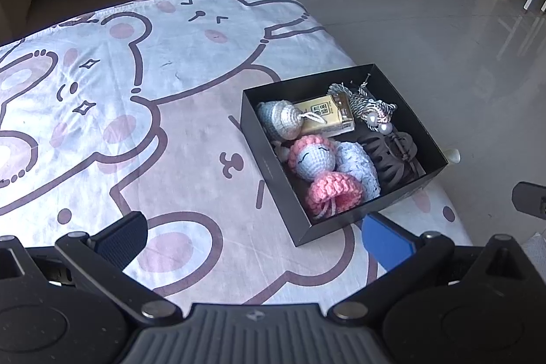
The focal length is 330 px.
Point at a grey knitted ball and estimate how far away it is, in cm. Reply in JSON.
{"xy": [277, 120], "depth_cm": 36.1}
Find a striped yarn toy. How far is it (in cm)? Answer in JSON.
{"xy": [368, 103], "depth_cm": 41.4}
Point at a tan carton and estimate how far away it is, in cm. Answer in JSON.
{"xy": [328, 114], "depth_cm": 39.2}
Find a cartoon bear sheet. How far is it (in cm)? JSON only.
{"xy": [80, 91], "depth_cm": 45.1}
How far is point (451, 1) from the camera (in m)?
1.162
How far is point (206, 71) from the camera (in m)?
0.489
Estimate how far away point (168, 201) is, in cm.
36.1
